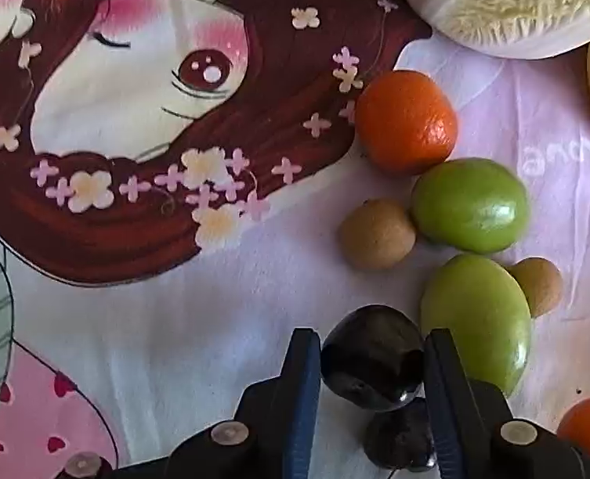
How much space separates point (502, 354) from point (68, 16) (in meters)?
0.21

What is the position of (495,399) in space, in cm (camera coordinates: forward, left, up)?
(8.9, -4.0, -3.4)

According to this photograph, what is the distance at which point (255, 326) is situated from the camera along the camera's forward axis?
6.30 inches

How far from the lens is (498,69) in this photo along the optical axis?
211 millimetres

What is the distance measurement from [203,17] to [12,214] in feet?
0.35

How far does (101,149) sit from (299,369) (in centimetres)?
11.2

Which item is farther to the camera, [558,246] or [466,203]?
[558,246]

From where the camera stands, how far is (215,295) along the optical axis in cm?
16.0

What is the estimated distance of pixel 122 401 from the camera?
0.475ft

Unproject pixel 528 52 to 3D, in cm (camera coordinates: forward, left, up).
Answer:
(18.4, -10.2, 8.4)

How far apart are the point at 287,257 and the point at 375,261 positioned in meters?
0.03

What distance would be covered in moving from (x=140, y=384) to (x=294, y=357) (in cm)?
6.6

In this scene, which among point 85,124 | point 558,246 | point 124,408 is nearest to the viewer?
point 124,408

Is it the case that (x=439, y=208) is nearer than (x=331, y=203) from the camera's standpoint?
Yes

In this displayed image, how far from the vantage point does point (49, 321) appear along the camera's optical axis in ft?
0.48

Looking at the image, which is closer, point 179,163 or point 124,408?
point 124,408

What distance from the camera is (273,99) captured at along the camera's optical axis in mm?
182

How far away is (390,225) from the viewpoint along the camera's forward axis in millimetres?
160

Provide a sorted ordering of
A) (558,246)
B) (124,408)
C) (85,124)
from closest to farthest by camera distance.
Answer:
(124,408), (85,124), (558,246)

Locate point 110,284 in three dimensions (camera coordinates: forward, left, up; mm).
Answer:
(153, 63, -15)

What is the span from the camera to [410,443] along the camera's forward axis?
0.14m

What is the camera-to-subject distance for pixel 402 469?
0.514 ft

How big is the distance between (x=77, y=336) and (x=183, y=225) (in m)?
0.05
